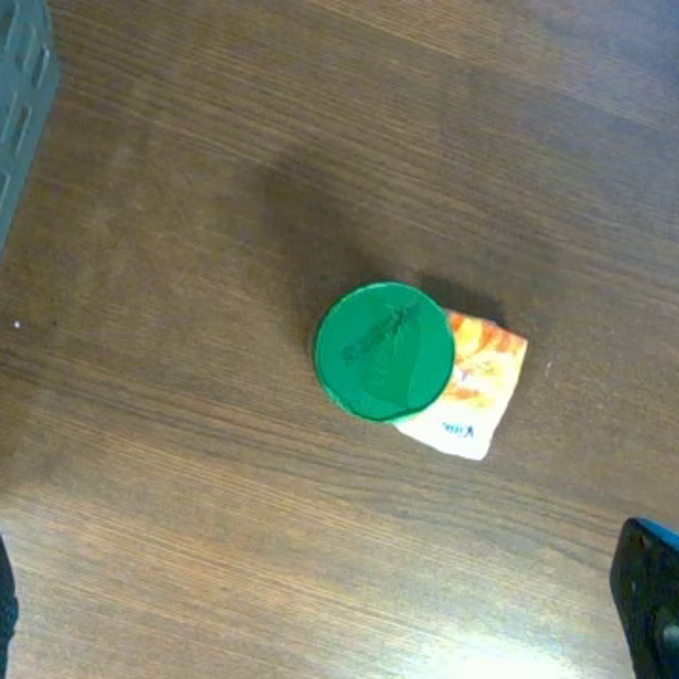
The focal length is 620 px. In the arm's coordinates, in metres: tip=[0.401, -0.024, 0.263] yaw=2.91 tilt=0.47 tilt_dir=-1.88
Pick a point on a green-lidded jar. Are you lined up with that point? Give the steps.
Green-lidded jar: pixel (383, 338)
Where the gripper would land: (297, 403)
Error right in the image ≈ 0.039 m
Error up in the image ≈ 0.038 m
Image right, in the arm's axes = (cos(yaw), sin(yaw)) = (cos(2.91), sin(2.91)) = (-0.973, 0.230)
Image up, in the arm's axes = (-sin(yaw), cos(yaw)) = (-0.230, -0.973)
Move = error right * image right + error up * image up = 0.039 * (-0.973, 0.230) + 0.038 * (-0.230, -0.973) = (-0.047, -0.028) m
Target = tip + move = (0.401, -0.024) + (-0.047, -0.028) = (0.354, -0.052) m
Length of the move = sqrt((-0.047)^2 + (-0.028)^2) = 0.055 m
Lined up (within 0.02 m)? 0.055 >= 0.02, so no
